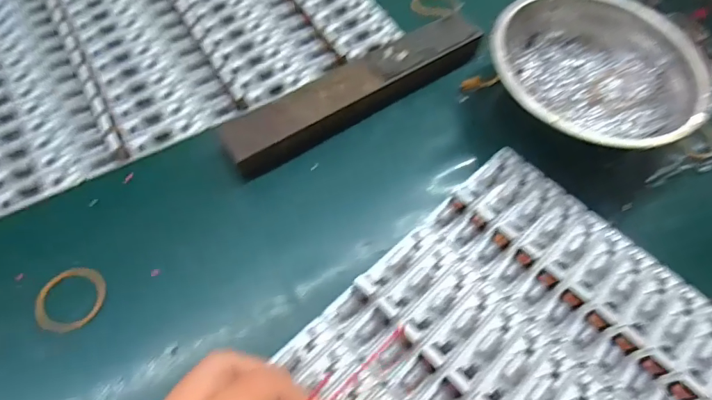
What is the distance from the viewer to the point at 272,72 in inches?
12.33

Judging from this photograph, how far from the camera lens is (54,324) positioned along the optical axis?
9.03 inches

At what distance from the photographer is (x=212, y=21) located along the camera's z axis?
33.2 centimetres

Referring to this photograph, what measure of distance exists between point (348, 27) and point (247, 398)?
0.264 m

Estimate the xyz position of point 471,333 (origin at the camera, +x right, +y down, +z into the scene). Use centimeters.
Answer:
(5.7, 6.6, 23.0)

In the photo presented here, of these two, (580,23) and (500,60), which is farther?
(580,23)

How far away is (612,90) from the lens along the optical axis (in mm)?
304

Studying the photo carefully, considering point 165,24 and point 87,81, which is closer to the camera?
point 87,81

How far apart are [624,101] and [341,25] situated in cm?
19.7

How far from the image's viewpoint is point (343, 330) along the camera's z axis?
23.2 centimetres

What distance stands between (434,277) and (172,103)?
19.7cm

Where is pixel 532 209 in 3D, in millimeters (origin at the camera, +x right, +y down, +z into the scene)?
(100, 6, 264)

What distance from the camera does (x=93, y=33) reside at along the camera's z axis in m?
0.326

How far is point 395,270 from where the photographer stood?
245 mm

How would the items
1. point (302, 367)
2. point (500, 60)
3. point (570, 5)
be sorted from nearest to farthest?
1. point (302, 367)
2. point (500, 60)
3. point (570, 5)

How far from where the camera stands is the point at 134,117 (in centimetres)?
28.9

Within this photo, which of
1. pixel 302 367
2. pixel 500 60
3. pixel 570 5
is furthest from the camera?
pixel 570 5

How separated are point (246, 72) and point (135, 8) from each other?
108 mm

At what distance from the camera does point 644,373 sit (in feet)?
0.721

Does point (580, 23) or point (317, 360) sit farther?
point (580, 23)

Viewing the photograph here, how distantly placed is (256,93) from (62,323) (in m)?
0.168

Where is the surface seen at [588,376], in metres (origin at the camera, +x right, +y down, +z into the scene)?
(0.112, 0.085, 0.223)

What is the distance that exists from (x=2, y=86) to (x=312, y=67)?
0.196 metres
